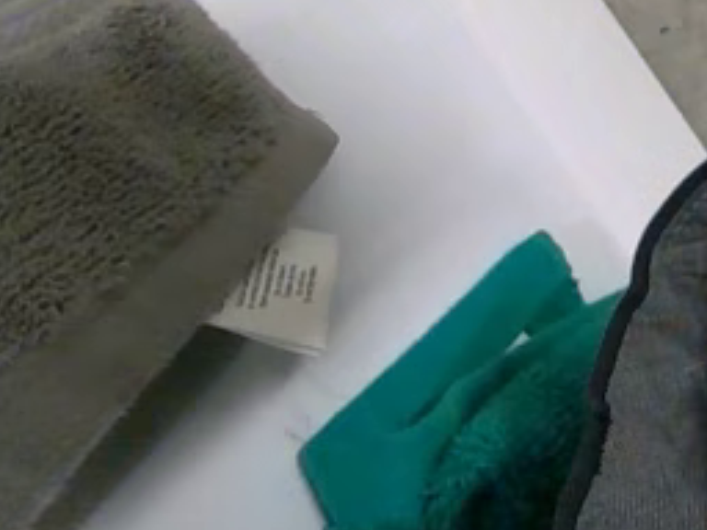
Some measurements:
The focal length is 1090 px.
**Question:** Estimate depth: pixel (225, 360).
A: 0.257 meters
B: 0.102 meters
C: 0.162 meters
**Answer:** A: 0.257 meters

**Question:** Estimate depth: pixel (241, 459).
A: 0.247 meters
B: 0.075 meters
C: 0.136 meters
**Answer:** A: 0.247 meters

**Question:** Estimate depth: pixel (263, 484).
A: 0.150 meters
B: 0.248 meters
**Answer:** B: 0.248 meters

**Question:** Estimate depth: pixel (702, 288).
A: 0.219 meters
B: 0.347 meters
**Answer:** A: 0.219 meters

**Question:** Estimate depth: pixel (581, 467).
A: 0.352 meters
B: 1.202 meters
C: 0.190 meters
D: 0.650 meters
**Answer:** C: 0.190 meters

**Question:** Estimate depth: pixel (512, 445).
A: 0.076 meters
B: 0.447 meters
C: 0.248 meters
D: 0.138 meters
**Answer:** C: 0.248 meters

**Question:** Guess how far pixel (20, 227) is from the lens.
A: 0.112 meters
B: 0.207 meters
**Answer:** B: 0.207 meters

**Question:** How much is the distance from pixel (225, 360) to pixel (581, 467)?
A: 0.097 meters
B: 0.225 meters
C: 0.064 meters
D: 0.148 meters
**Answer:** A: 0.097 meters

